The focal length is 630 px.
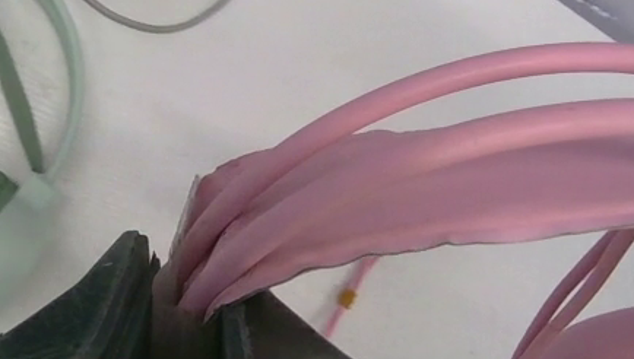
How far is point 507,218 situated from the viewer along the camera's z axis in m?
0.10

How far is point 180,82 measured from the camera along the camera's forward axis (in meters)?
0.38

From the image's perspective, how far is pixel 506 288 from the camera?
1.662ft

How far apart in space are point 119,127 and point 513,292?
12.74 inches

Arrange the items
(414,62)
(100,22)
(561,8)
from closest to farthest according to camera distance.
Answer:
(100,22) → (414,62) → (561,8)

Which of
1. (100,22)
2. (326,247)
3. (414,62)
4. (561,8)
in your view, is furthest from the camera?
(561,8)

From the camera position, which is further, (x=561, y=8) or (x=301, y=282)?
(x=561, y=8)

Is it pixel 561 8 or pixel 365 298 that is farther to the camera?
pixel 561 8

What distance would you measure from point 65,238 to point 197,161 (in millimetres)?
93

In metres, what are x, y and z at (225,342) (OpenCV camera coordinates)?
(-0.013, 0.022, 0.086)

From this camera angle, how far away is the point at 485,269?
497 mm

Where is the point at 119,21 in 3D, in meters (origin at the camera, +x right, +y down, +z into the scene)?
(-0.116, -0.094, 0.358)

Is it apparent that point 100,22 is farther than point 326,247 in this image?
Yes

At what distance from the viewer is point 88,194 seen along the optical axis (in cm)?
35.5

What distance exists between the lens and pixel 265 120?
408mm

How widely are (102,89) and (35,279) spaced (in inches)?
4.62

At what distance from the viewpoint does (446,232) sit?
0.10m

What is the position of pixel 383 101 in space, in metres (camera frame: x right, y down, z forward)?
(0.011, -0.013, 0.109)

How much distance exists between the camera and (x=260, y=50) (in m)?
0.41

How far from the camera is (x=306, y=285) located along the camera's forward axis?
42.6 centimetres

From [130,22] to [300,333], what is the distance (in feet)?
1.03

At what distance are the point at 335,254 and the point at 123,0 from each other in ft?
1.01
